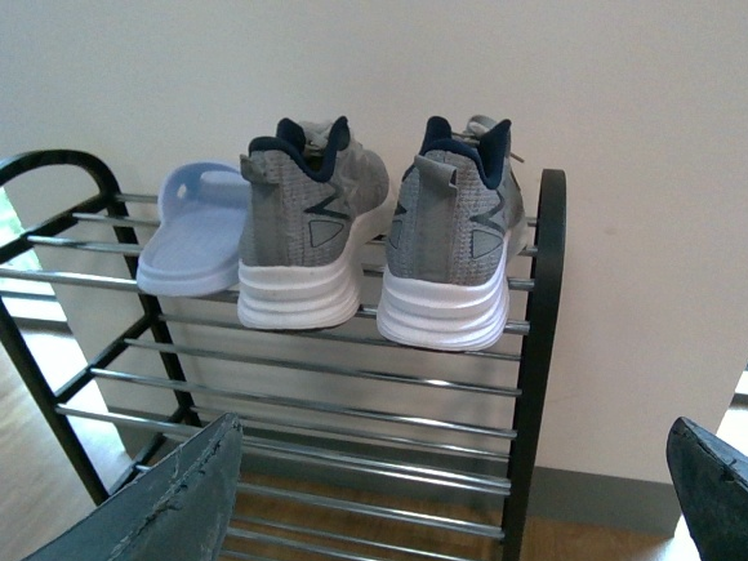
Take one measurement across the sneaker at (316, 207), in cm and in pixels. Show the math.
Actual size ~ 15.0 cm
Edge pixels: (314, 327), (319, 123)
Apparent size = sqrt((319 - 314)**2 + (327 - 123)**2) = 204 px
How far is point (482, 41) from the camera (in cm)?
46.4
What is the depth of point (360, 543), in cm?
77.8
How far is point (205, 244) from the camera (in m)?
0.414
